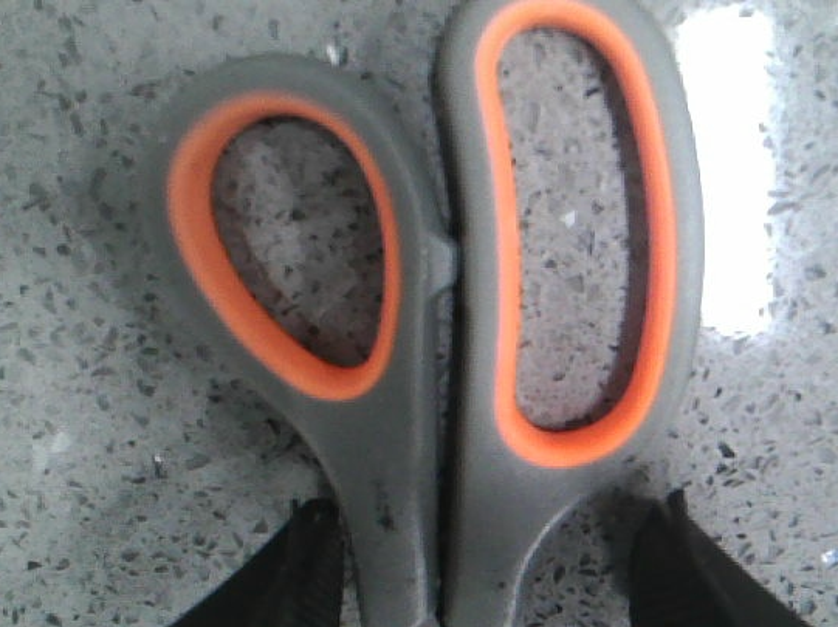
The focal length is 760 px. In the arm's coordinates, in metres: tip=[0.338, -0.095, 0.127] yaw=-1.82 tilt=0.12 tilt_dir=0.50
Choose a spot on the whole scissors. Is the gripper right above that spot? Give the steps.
Whole scissors: at (437, 610)
Spot straight below the gripper: (490, 552)
Gap right in the picture ≈ -0.007 m
Gap up in the picture ≈ -0.011 m
Picture right, in the arm's axes = (cos(yaw), sin(yaw)) = (cos(-1.82), sin(-1.82)) = (-0.247, -0.969)
Picture up, in the arm's axes = (-sin(yaw), cos(yaw)) = (0.969, -0.247)
Move = gap right × picture right + gap up × picture up = -0.007 × (-0.247, -0.969) + (-0.011) × (0.969, -0.247) = (-0.009, 0.009) m
New position = tip + move = (0.338, -0.095) + (-0.009, 0.009) = (0.329, -0.086) m
Distance to move = √((-0.009)² + 0.009²) = 0.013 m
Lined up (within 0.02 m)? 0.013 < 0.02, so yes
